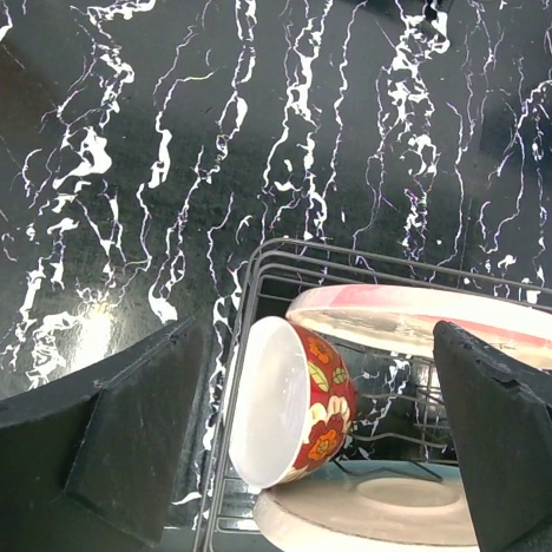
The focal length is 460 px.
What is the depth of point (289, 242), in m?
0.415
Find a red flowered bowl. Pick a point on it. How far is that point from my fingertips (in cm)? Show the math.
Where the fingertips would meet: at (320, 333), depth ≈ 14.9 cm
Red flowered bowl: at (296, 395), depth ≈ 28.5 cm
Ahead = object depth − fingertip depth = 28.5 − 14.9 = 13.6 cm
Right of the fingertips ≈ -1.6 cm
Down from the fingertips ≈ 5.7 cm
Distance = √(ahead² + right² + down²) = √(13.6² + (-1.6)² + 5.7²) = 14.8 cm
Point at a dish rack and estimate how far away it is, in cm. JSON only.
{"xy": [401, 421], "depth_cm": 43.4}
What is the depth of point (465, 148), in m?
0.474
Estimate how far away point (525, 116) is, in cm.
49.8
